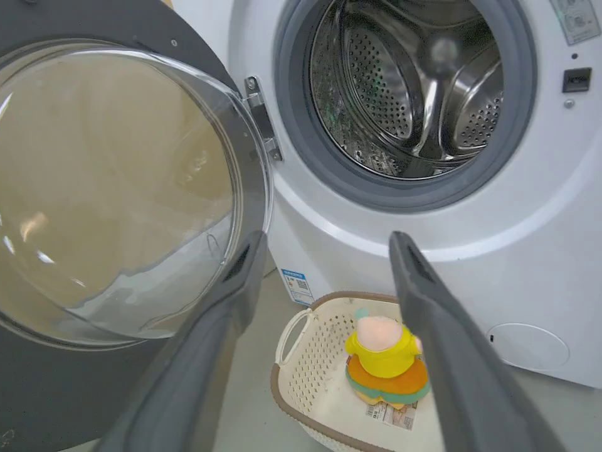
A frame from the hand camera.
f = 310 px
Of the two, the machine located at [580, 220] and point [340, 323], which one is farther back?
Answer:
point [340, 323]
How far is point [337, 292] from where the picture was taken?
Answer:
0.571 meters
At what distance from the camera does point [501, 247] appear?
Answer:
0.377 meters
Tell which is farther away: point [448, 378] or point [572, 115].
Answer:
point [572, 115]
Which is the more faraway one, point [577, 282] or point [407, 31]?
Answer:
point [407, 31]
